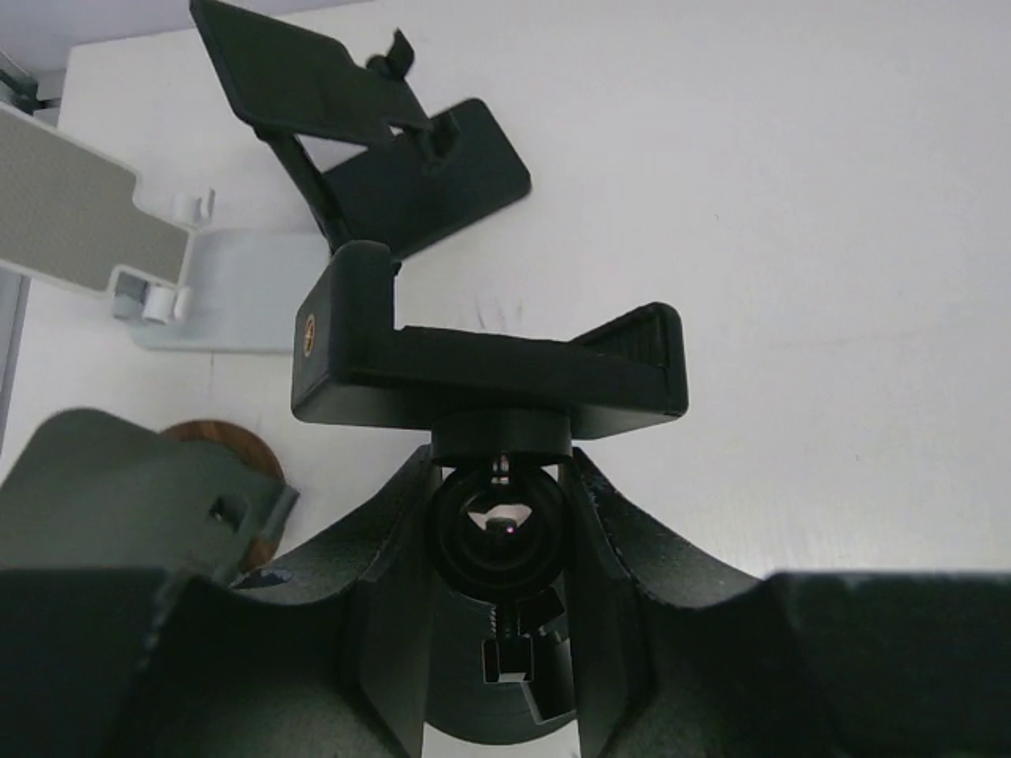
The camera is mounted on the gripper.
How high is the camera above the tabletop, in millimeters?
about 292 millimeters
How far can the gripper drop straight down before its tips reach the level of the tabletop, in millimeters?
about 145 millimeters
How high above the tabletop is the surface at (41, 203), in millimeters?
about 97 millimeters
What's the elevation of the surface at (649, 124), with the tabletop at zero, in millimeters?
about 0 millimeters
